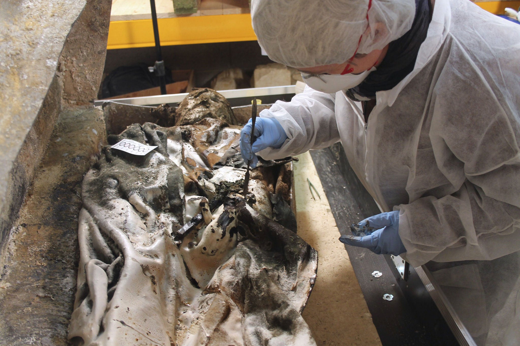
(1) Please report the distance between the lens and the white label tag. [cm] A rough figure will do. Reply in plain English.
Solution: It's 107 cm away.
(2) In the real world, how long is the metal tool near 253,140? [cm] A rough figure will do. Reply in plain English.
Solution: About 18 cm.
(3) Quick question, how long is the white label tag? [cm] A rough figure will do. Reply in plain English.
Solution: Around 10 cm, longest side.
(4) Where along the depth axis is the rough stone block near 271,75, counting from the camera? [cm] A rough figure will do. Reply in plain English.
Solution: Roughly 199 cm.
